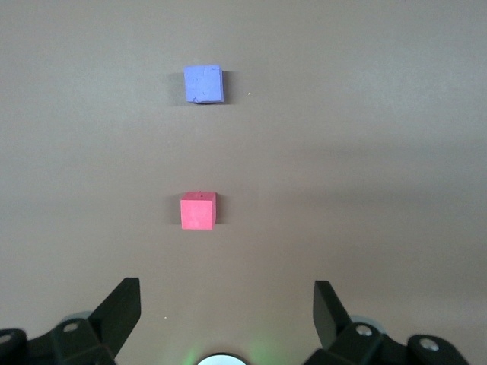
Estimate how far from the lens the pinkish-red cube located at 198,211 is.
Options: 32.6 in | 21.9 in | 9.9 in | 14.8 in
Answer: 21.9 in
Does the pinkish-red cube located at 198,211 surpass 2 in in width?
Options: No | Yes
Answer: Yes
Distance, the purple cube located at 204,82 to the pinkish-red cube located at 198,211?
Options: 14.3 in | 9.1 in
Answer: 9.1 in
